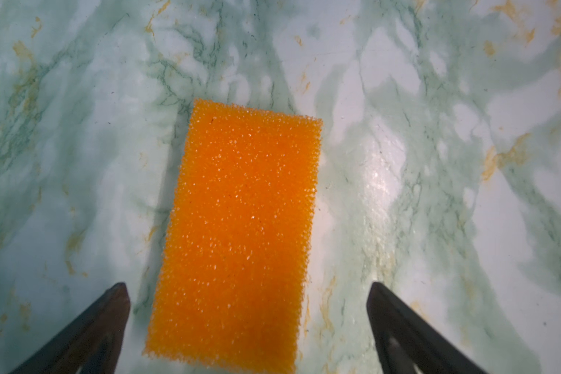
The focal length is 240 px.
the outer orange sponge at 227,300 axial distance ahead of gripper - 1.2 cm
